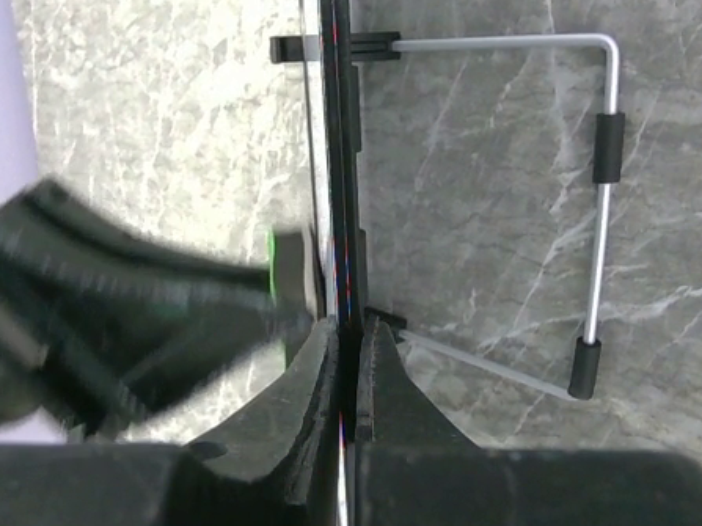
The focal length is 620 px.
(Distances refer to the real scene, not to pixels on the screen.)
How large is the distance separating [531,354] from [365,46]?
16.6 cm

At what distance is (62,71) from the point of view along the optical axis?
1.870 feet

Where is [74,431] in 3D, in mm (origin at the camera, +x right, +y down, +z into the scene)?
(-106, 65, 242)

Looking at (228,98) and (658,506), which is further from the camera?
(228,98)

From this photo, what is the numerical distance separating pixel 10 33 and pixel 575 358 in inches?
25.58

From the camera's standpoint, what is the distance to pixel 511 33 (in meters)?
0.251

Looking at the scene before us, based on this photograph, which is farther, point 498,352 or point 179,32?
point 179,32

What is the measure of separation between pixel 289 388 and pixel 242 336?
0.510 ft

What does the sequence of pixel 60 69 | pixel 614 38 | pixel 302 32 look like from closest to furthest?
pixel 614 38
pixel 302 32
pixel 60 69

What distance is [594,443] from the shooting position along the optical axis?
10.81 inches

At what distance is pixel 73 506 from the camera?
3.3 centimetres

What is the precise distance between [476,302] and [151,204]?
0.319 m

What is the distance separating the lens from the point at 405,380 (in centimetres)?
10.2

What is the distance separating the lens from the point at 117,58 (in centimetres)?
49.1

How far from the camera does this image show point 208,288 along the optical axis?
241 mm

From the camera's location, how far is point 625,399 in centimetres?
25.8

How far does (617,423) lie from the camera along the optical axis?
0.263m

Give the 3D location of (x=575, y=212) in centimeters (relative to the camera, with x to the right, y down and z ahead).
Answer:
(9.3, -2.1, 25.1)

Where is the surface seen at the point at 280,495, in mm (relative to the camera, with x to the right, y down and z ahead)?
(-5, 18, 47)

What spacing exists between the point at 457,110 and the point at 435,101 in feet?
0.043

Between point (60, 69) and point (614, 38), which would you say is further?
point (60, 69)

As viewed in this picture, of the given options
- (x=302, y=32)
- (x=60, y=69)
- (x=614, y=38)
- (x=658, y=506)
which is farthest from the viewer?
(x=60, y=69)

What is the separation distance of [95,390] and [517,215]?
189 millimetres
